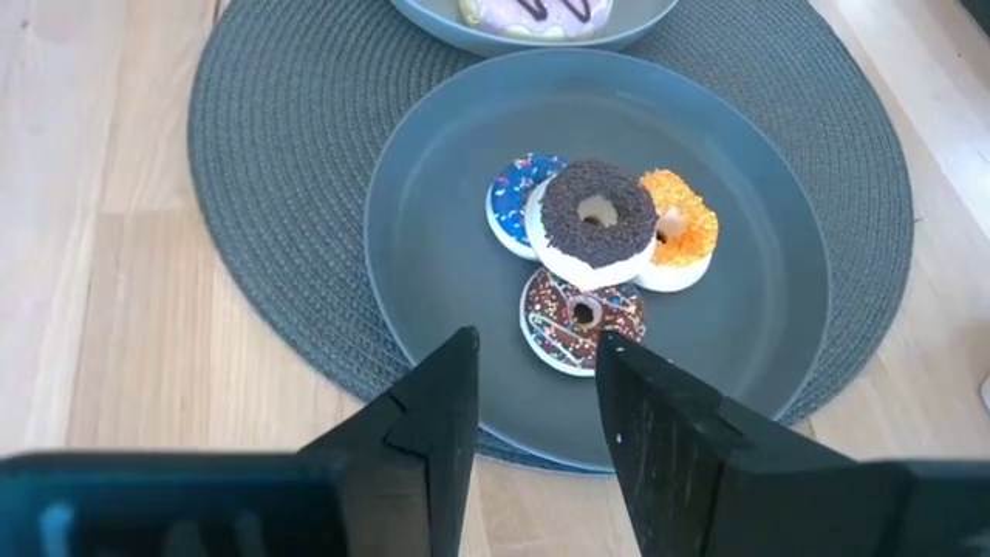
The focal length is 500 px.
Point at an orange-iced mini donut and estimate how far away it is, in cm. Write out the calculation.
Pixel: (675, 269)
Edge pixels: (674, 290), (680, 178)
Apparent size = √((680 − 674)² + (290 − 178)²) = 112 px
Physical size ≈ 4.8 cm
Distance from the camera = focal length × physical size / apparent size = 500 × 4.8 / 112 = 21.4 cm
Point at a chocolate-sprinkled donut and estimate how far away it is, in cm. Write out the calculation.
Pixel: (565, 314)
Edge pixels: (519, 314), (643, 337)
Apparent size = √((643 − 519)² + (337 − 314)²) = 126 px
Physical size ≈ 4.8 cm
Distance from the camera = focal length × physical size / apparent size = 500 × 4.8 / 126 = 19.0 cm
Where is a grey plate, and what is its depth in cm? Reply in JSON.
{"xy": [573, 102], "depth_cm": 25.7}
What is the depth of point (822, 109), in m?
0.28
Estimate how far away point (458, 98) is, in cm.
23.5
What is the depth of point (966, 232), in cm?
26.0
